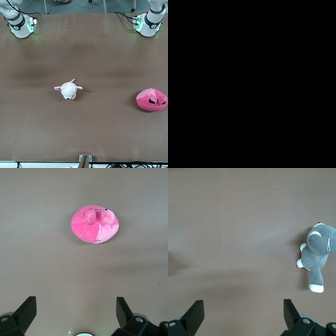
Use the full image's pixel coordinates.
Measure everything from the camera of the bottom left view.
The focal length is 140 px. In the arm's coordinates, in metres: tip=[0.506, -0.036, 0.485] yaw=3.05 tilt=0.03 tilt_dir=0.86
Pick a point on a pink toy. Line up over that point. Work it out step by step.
Pink toy: pixel (94, 226)
Spot straight below the gripper: (84, 255)
Error right in the image: about 0.041 m
Error up in the image: about 0.122 m
Image right, in the arm's axes = (cos(yaw), sin(yaw)) = (cos(3.05), sin(3.05)) = (-0.996, 0.091)
Image up, in the arm's axes = (-sin(yaw), cos(yaw)) = (-0.091, -0.996)
Move = error right * image right + error up * image up = 0.041 * (-0.996, 0.091) + 0.122 * (-0.091, -0.996) = (-0.052, -0.118) m
New position = tip + move = (0.506, -0.036) + (-0.052, -0.118) = (0.454, -0.154) m
Distance to move = sqrt((-0.052)^2 + (-0.118)^2) = 0.129 m
Lined up before the move (within 0.02 m)? 0.129 >= 0.02, so no
